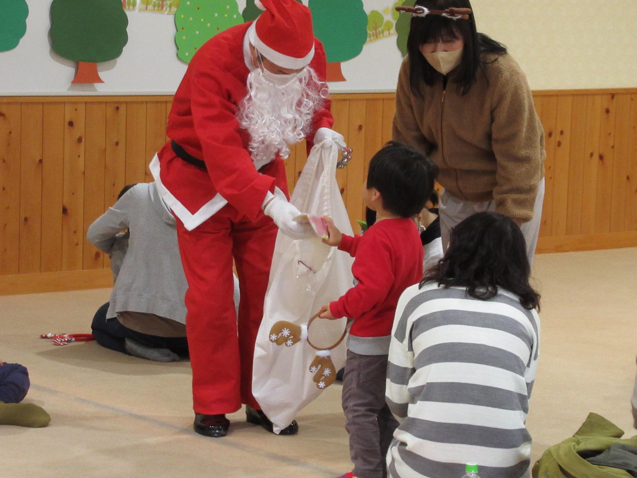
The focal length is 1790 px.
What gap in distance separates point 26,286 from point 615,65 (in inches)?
182

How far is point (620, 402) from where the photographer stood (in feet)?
20.0

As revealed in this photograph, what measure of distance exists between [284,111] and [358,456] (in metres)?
1.13

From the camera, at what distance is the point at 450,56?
4.96 metres

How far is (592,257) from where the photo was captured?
1119cm

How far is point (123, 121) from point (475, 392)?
17.1ft

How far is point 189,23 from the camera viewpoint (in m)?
8.87

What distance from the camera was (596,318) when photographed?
8328 millimetres

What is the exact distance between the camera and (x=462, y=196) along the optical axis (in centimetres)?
539

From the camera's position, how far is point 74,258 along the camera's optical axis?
8932mm

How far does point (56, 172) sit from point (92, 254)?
523mm

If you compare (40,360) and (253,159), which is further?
(40,360)

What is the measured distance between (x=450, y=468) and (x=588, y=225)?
7.89 meters

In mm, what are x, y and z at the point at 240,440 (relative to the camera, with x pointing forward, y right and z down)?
(5317, -230, 599)

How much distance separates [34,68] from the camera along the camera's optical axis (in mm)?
8363

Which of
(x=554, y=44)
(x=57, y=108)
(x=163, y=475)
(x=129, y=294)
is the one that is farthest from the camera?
(x=554, y=44)

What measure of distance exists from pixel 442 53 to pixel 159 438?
1414 millimetres

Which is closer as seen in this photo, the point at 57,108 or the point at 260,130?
the point at 260,130

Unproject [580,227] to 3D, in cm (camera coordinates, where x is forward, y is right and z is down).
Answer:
(1162, 170, -7)

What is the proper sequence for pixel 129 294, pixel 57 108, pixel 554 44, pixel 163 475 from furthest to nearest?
pixel 554 44
pixel 57 108
pixel 129 294
pixel 163 475

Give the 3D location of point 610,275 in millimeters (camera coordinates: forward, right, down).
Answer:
(10162, 1658, 207)

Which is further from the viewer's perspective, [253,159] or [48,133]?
[48,133]

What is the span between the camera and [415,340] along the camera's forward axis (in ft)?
13.4
